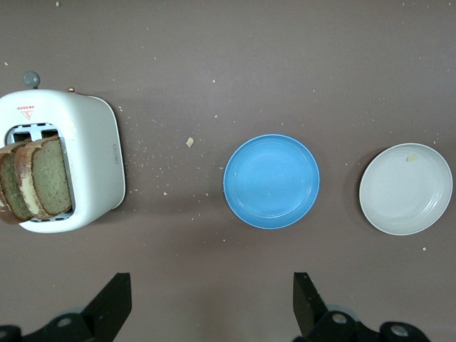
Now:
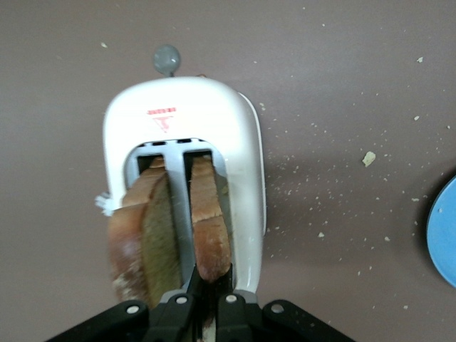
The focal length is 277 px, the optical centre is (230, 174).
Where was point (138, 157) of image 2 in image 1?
[14, 134]
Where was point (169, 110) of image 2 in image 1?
[30, 107]
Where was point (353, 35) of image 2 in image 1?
[174, 65]
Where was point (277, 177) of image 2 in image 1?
[133, 155]
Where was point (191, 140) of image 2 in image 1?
[45, 124]
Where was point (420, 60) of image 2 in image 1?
[213, 81]
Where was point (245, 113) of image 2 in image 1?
[78, 110]
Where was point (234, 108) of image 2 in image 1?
[68, 107]
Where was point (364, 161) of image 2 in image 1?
[187, 143]
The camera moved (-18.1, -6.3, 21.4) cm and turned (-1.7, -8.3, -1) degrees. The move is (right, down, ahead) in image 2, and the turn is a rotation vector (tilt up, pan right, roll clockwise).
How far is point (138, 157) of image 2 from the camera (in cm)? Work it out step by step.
Same point in image 1: (14, 134)
Lens distortion: small
Corrected for the turn = (14, 134) rotated by (1.7, 8.3, 1) degrees = (72, 127)
Parallax in x = 72 - 138 = -66 px
Pixels from centre = 72 - 230 = -158 px
Depth = (focal length · move right - pixels from centre · move ahead) / parallax = (277 · (-18.1) - (-158) · 21.4) / (-66) = (-5013.7 - (-3381.2)) / (-66) = -1632.5 / (-66) = 24.7 cm
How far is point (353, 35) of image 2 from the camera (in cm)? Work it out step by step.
Same point in image 1: (174, 65)
Lens distortion: small
Corrected for the turn = (174, 65) rotated by (1.7, 8.3, 1) degrees = (216, 57)
Parallax in x = 216 - 353 = -137 px
Pixels from centre = 216 - 230 = -14 px
Depth = (focal length · move right - pixels from centre · move ahead) / parallax = (277 · (-18.1) - (-14) · 21.4) / (-137) = (-5013.7 - (-299.6)) / (-137) = -4714.1 / (-137) = 34.4 cm
